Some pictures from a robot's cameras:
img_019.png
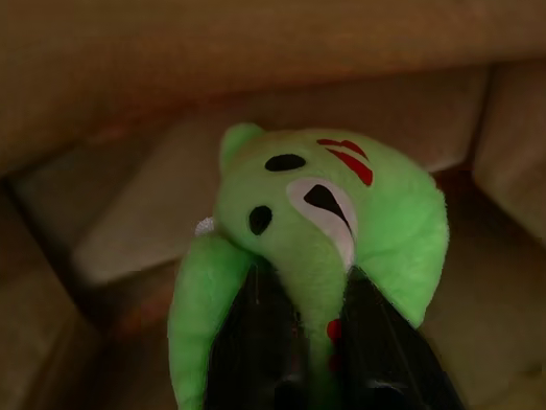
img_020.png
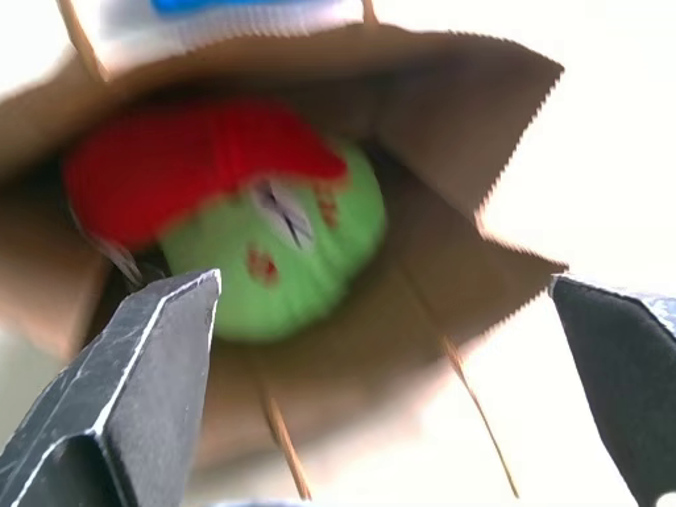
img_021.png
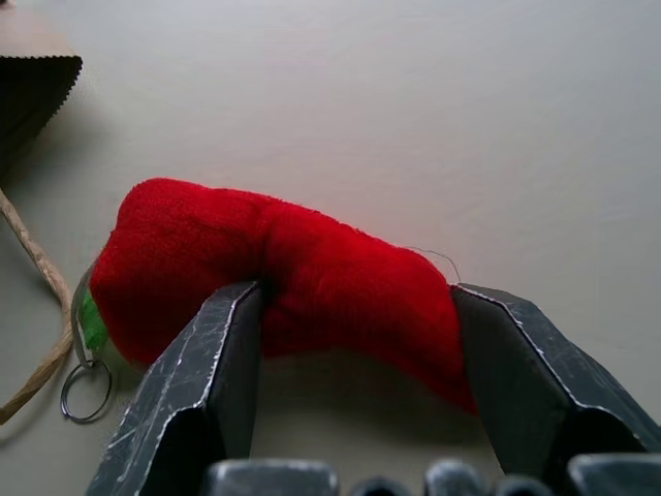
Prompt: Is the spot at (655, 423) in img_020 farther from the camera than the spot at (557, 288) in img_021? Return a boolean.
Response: false

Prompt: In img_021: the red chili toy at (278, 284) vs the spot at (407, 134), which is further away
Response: the spot at (407, 134)

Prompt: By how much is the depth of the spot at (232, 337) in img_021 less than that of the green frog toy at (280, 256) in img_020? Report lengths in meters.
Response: 0.124 m

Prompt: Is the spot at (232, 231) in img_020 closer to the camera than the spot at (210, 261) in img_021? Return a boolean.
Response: false

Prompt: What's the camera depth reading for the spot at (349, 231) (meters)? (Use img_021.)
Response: approx. 0.098 m

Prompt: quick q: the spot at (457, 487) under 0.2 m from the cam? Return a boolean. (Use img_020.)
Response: true

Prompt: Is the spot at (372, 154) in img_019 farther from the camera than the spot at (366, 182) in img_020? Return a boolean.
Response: false

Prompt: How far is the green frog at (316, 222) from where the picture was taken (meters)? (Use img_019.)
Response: approx. 0.081 m

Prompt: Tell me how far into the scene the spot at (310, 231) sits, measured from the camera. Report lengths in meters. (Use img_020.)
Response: approx. 0.197 m

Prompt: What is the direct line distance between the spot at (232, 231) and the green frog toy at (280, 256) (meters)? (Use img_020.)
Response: approx. 0.020 m

